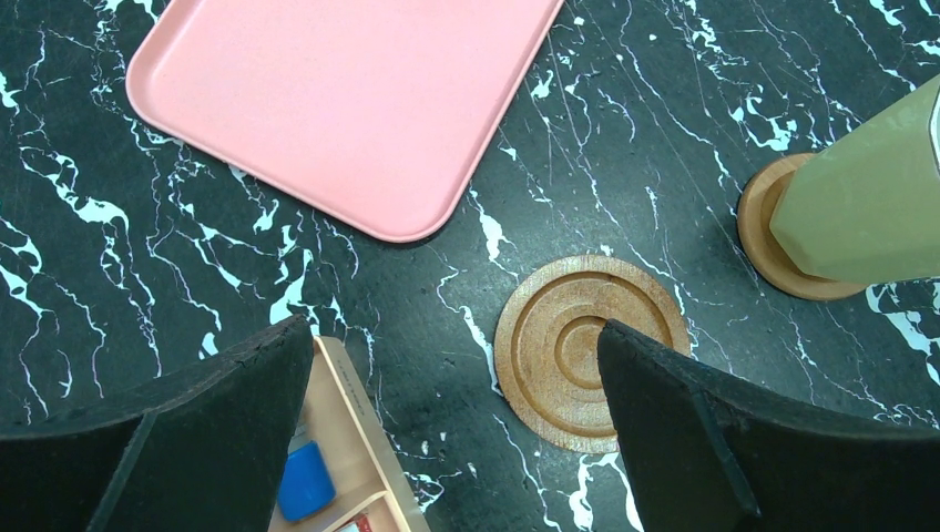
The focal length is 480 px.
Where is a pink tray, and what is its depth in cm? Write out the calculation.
Position in the image: (344, 94)
Endpoints: (145, 120), (498, 120)
Apparent span = 498 - 145 = 353 px
Actual span ≈ 21.5 cm
Depth = focal length · actual span / apparent span = 480 · 21.5 / 353 = 29.2 cm
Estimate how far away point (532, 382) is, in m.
0.264
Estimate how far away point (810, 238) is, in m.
0.243
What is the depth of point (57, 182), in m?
0.292
